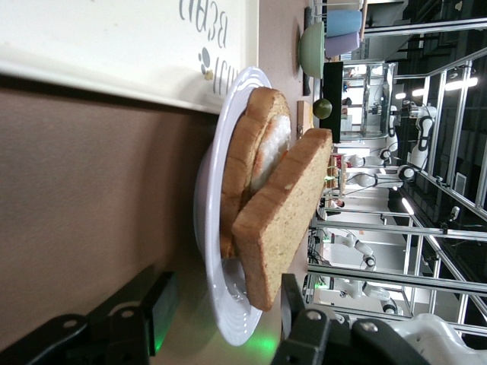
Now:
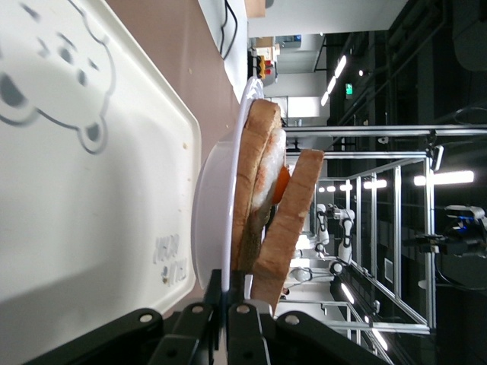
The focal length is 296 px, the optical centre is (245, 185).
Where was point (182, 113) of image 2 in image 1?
out of view
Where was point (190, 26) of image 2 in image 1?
out of view
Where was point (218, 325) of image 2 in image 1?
on the gripper
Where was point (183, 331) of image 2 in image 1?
on the gripper
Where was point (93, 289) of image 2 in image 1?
out of view
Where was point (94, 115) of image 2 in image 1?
out of view
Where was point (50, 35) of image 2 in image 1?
out of view
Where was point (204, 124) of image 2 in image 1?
out of view
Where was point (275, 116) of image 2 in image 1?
moved
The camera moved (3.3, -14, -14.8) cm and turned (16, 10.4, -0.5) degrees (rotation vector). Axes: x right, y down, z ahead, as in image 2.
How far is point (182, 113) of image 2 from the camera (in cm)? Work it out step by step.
Same point in image 1: out of view, so can't triangulate
Estimated depth ≈ 43.0 cm
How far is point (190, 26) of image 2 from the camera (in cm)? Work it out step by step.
Same point in image 1: out of view, so can't triangulate
Estimated depth ≈ 48.1 cm
